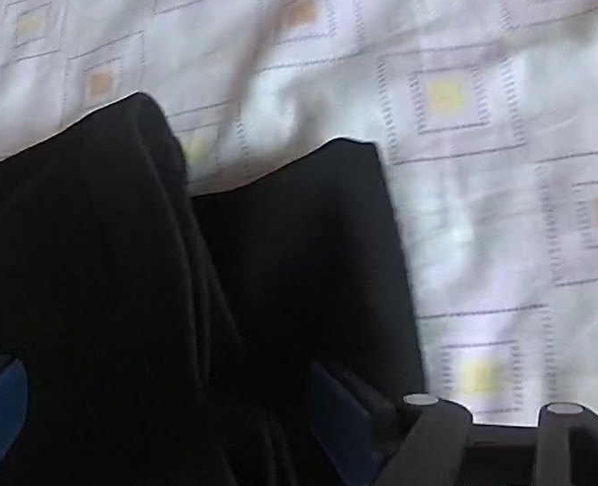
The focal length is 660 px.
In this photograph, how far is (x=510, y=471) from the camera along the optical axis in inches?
3.75

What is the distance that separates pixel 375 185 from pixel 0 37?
0.21 meters

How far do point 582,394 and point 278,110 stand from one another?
0.13m

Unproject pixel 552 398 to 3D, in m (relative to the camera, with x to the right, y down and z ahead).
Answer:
(0.072, 0.042, 0.173)

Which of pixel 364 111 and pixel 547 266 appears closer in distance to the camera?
pixel 547 266

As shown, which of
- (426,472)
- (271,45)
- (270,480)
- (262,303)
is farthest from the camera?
(271,45)

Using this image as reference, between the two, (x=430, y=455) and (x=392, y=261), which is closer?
(x=430, y=455)

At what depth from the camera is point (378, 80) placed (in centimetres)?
21.4

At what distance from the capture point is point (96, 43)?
0.26m

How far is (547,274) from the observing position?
0.597ft

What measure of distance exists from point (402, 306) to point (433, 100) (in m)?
0.07

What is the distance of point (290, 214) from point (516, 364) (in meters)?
0.08

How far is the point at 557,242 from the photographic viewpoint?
183 millimetres

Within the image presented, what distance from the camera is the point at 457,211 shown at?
19.6 centimetres

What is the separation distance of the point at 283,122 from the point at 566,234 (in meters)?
0.10

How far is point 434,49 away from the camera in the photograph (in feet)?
0.69

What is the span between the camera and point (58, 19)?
277 millimetres

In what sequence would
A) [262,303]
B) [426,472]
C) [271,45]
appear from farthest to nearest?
[271,45], [262,303], [426,472]

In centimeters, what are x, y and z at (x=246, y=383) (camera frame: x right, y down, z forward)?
(-1.4, 4.0, 18.6)

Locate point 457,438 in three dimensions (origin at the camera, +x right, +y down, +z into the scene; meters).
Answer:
(0.023, 0.028, 0.091)

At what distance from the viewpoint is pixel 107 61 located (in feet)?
0.85

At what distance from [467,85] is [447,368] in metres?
0.09

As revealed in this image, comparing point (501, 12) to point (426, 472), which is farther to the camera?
point (501, 12)
